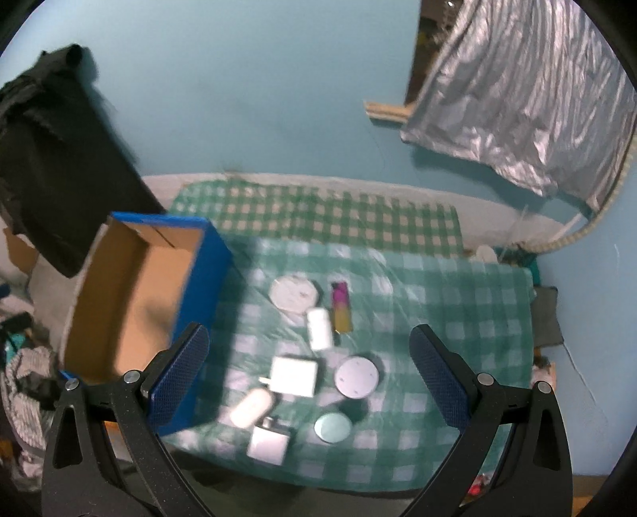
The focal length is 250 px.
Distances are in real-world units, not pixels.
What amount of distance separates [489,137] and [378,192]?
455mm

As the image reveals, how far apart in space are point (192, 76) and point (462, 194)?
0.998 m

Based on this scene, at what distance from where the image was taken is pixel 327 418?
23.9cm

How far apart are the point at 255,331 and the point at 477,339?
0.361 metres

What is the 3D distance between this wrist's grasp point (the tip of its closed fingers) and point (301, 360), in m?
0.204

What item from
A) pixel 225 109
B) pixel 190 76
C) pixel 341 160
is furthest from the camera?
pixel 341 160

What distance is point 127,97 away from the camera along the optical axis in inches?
21.46

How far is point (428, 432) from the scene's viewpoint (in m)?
0.262

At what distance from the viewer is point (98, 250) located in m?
0.314

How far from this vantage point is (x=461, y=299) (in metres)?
0.351

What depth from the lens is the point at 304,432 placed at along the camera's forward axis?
0.280m

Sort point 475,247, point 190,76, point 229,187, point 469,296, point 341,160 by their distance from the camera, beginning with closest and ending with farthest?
point 469,296
point 190,76
point 341,160
point 229,187
point 475,247

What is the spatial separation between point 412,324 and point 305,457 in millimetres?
255

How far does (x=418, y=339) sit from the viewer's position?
100 mm

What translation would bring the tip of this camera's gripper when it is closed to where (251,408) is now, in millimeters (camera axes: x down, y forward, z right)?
(167, 148, -77)

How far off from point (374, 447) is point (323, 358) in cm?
15.9

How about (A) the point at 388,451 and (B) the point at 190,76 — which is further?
(B) the point at 190,76

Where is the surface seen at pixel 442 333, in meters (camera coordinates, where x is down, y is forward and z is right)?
(0.119, 0.331, 0.210)

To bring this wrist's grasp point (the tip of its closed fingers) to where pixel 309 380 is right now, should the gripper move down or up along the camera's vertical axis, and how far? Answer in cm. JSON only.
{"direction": "down", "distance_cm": 12.4}

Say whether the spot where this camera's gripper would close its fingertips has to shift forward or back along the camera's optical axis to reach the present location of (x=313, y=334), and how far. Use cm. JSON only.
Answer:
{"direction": "forward", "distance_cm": 19.3}

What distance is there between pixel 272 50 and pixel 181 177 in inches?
27.83

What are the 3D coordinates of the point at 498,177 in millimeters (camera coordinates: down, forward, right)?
(-285, 649, 680)

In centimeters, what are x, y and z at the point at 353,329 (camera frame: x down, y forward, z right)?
(10.7, 34.7, 6.7)

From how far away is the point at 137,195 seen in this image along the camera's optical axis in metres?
0.953

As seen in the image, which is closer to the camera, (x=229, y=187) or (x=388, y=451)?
(x=388, y=451)

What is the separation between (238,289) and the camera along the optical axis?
1.261ft

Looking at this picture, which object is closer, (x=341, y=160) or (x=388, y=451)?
(x=388, y=451)
